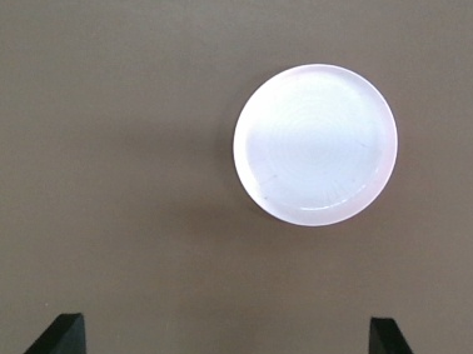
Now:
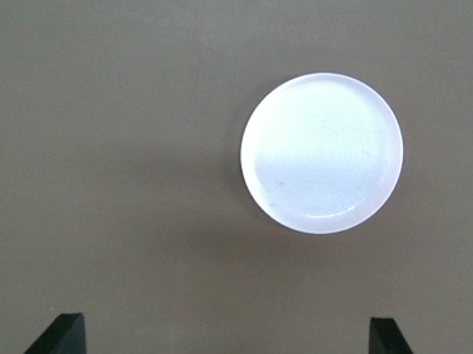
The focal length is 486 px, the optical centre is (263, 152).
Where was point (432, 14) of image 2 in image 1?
[426, 1]
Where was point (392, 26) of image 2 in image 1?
[385, 15]
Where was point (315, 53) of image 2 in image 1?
[308, 43]
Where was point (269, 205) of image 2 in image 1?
[263, 198]
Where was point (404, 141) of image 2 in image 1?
[398, 132]
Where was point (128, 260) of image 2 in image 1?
[122, 255]
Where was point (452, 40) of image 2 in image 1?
[447, 28]
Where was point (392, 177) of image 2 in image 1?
[386, 168]
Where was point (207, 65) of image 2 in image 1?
[197, 58]
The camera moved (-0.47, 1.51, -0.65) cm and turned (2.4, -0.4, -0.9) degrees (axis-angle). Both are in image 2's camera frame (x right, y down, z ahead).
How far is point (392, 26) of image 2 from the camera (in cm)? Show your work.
In image 1: (385, 15)
Lens distortion: small
Without the rotation = (385, 15) rotated by (-2.4, 0.4, 0.9) degrees = (389, 38)
Shift in y = 38 - 26 = 12 px
Pixels from centre = 38 - 152 = -114 px
Depth = (focal length · move down - pixels from centre · move ahead) / shift = (486 · 1.51 - (-114) · (-0.65)) / 12 = (733.86 - 74.1) / 12 = 659.76 / 12 = 55.0 cm
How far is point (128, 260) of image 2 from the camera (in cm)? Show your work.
In image 1: (122, 255)
Lens distortion: small
Without the rotation = (122, 255) rotated by (-2.4, 0.4, 0.9) degrees = (123, 274)
Shift in y = 274 - 260 = 14 px
Pixels from centre = 274 - 152 = 122 px
Depth = (focal length · move down - pixels from centre · move ahead) / shift = (486 · 1.51 - 122 · (-0.65)) / 14 = (733.86 - (-79.3)) / 14 = 813.16 / 14 = 58.1 cm
